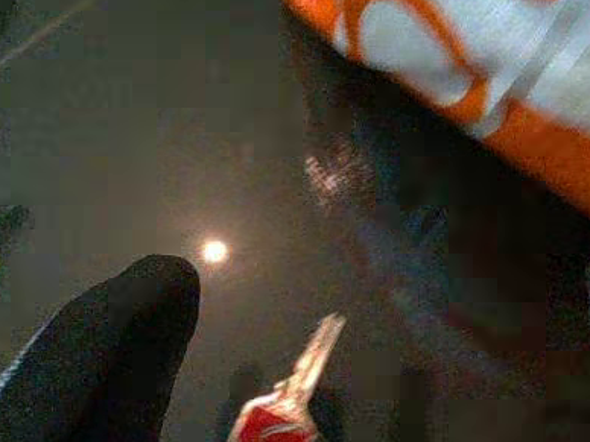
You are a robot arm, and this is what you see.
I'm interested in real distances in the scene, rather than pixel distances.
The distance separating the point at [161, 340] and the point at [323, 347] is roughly 10.9 cm.
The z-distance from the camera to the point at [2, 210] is 20.5 cm.
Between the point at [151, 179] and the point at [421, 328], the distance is 10.1 cm.
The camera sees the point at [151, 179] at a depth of 20.7 cm.
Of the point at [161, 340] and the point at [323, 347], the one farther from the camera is the point at [323, 347].
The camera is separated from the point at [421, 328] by 18.8 cm.
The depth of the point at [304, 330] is 19.0 cm.
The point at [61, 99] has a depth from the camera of 21.7 cm.
